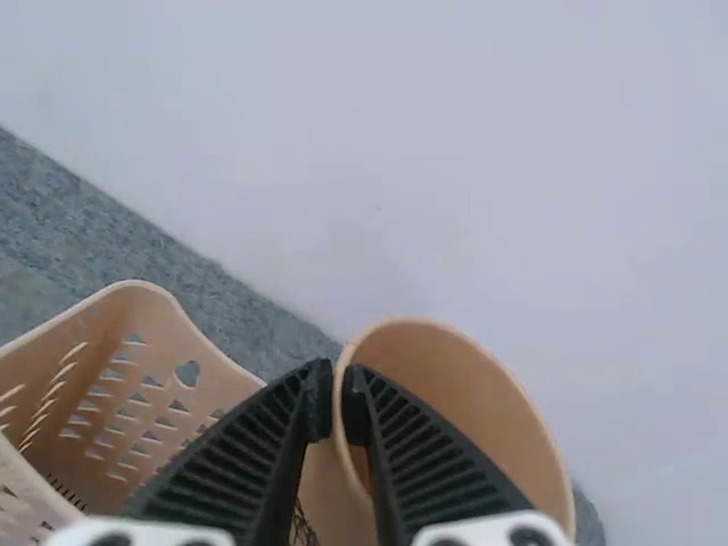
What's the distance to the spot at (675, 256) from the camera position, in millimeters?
That's 402 mm.
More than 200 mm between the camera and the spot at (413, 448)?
No.
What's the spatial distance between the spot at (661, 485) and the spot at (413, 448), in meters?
roughly 0.614 m
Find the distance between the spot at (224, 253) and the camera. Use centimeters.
Depth: 44.2 cm.
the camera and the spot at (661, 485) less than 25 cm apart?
No.
